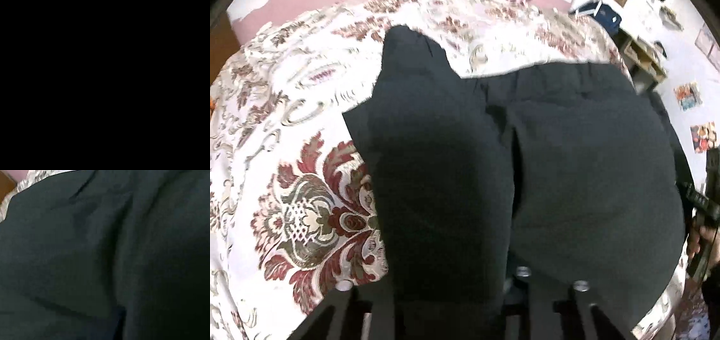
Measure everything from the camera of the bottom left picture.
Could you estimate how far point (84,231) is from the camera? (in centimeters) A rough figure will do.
16 cm
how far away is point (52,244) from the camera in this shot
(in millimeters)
166 mm
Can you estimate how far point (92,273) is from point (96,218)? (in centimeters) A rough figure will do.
5 cm
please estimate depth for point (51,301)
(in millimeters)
149 mm
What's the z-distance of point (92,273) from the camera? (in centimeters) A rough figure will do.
14 cm
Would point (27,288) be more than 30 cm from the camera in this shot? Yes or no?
No
